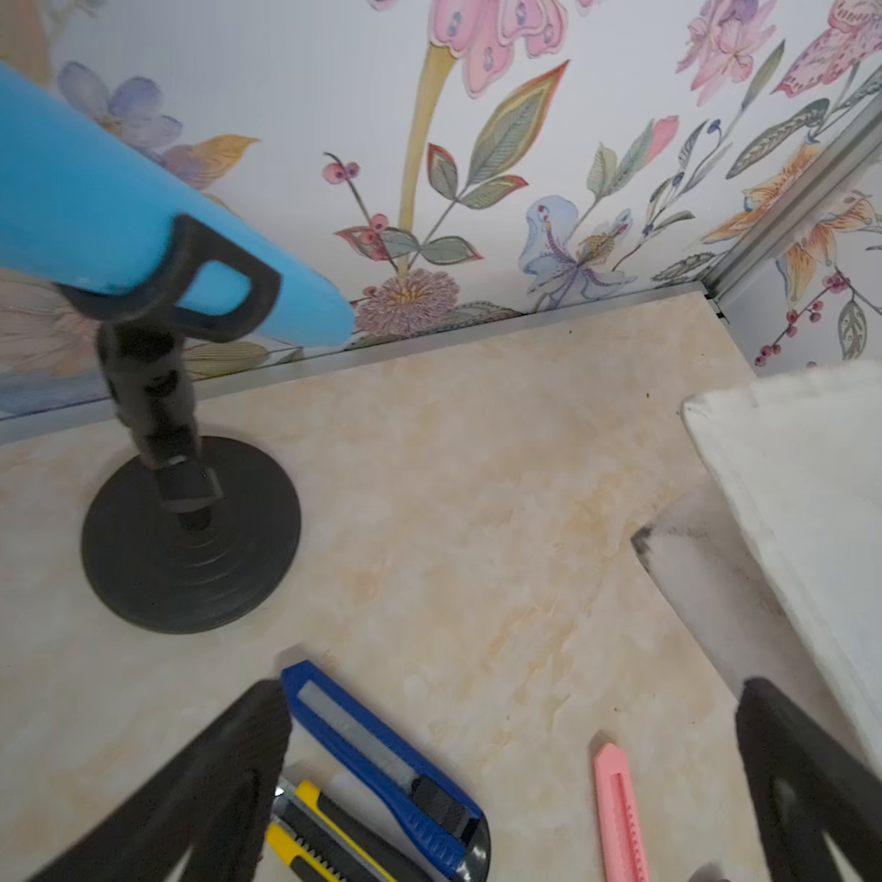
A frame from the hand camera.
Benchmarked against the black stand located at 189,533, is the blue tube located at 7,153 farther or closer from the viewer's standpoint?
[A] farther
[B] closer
B
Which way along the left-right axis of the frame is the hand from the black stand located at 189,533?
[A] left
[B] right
B
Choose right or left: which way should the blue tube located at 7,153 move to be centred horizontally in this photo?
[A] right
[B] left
A
